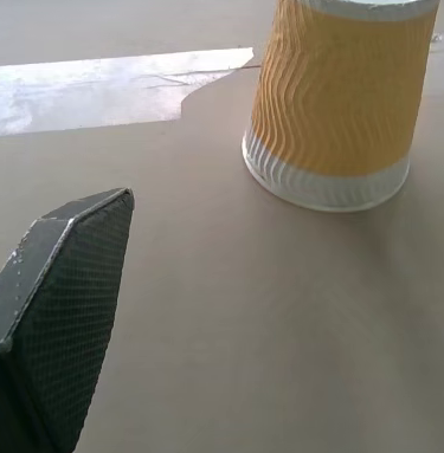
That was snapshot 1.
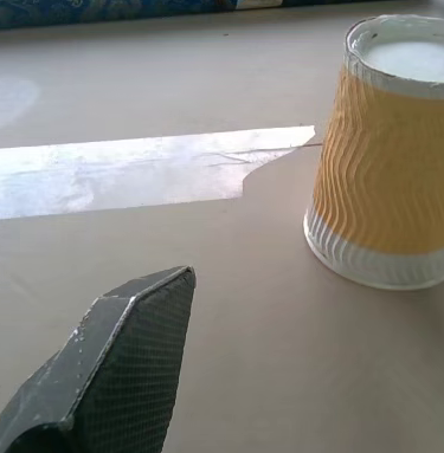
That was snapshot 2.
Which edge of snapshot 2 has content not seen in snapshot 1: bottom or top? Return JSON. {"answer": "top"}
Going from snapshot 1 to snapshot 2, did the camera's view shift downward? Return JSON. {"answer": "no"}
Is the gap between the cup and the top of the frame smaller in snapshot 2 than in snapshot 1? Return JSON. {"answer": "no"}
